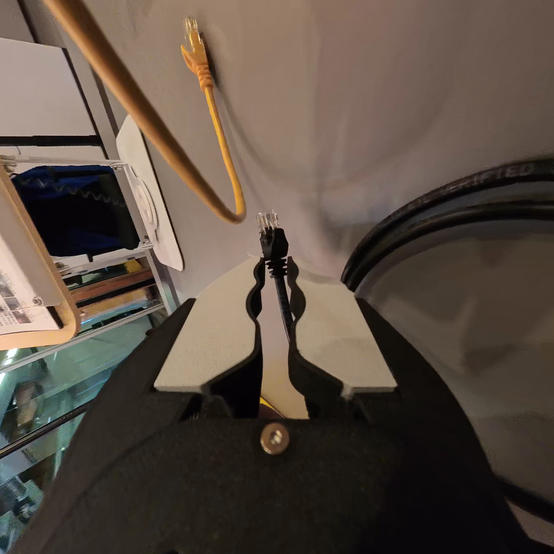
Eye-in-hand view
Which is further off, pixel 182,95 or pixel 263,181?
pixel 182,95
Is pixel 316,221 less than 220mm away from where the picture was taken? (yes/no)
yes
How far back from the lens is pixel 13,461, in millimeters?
3001mm
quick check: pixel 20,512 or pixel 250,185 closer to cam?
pixel 250,185
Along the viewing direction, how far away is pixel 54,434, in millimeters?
3694mm
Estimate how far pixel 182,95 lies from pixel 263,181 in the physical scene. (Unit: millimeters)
124mm
